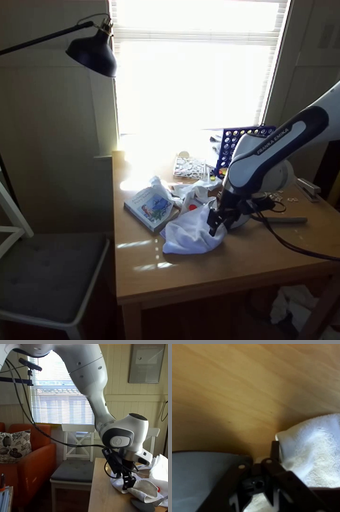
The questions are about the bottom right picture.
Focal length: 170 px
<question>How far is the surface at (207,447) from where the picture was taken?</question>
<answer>19.2 cm</answer>
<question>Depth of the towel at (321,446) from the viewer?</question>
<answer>17.0 cm</answer>
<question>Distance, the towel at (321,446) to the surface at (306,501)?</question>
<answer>10.8 cm</answer>
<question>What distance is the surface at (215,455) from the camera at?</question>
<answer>17.6 cm</answer>
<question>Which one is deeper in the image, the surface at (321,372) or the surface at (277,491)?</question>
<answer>the surface at (321,372)</answer>
